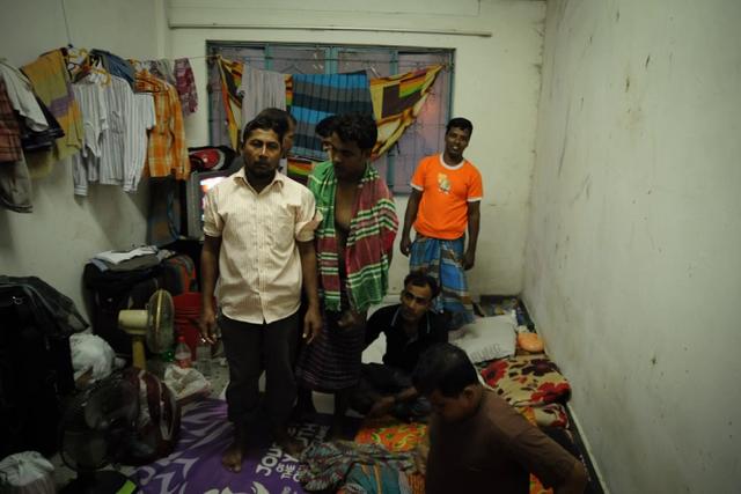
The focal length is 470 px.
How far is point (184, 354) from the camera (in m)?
3.120
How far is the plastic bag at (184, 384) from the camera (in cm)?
280.5
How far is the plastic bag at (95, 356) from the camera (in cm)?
278.7
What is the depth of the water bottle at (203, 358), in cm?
328.5
